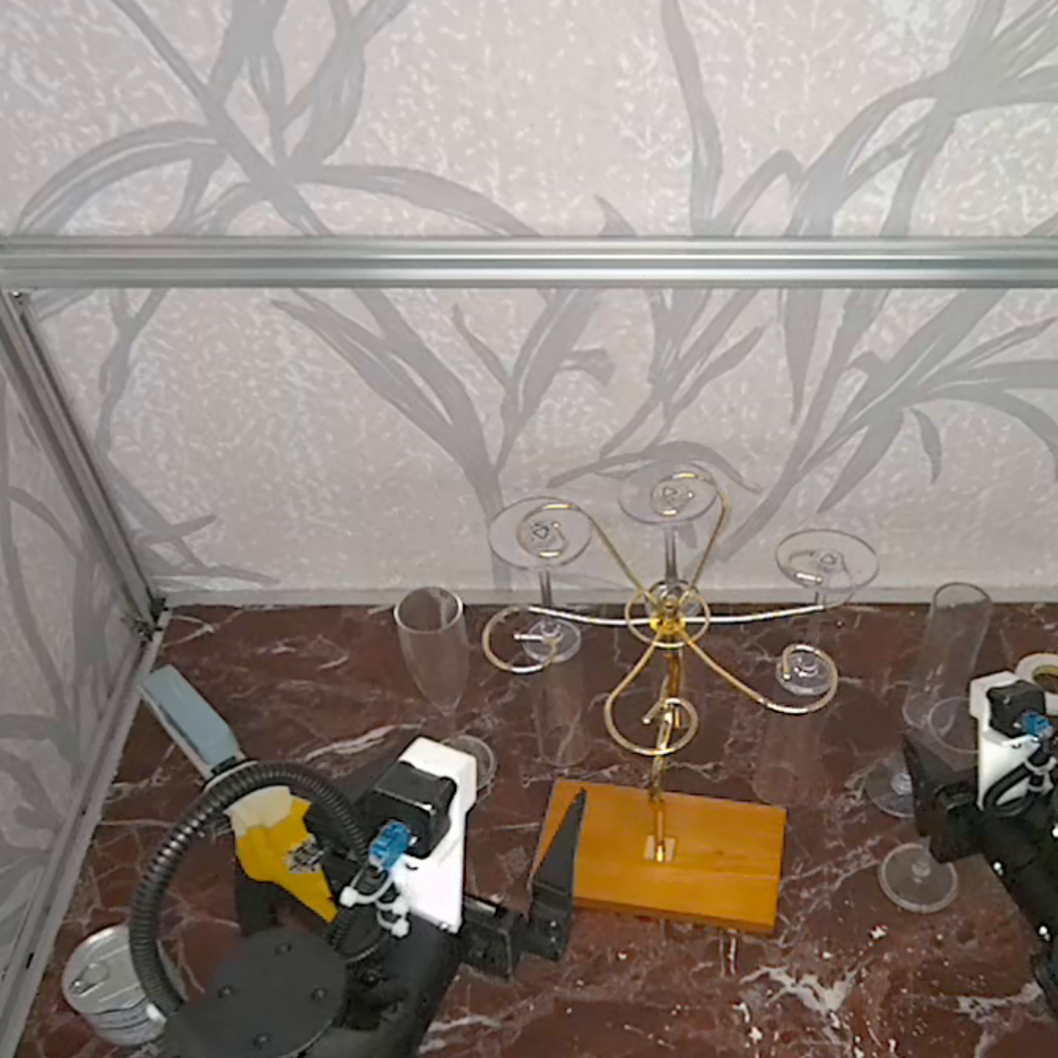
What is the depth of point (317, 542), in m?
1.221
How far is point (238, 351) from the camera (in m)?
1.053
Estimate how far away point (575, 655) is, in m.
0.880
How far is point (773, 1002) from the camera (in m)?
0.949
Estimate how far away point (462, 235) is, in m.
0.972
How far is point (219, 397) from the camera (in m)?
1.088
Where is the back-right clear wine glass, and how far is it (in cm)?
(827, 564), 80.2 cm
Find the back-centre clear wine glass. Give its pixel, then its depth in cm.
(679, 499), 82.6 cm
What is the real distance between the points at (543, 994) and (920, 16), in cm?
80.4
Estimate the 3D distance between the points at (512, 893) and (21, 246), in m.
0.676
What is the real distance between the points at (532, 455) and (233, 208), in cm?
33.9
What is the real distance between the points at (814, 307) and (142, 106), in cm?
56.6
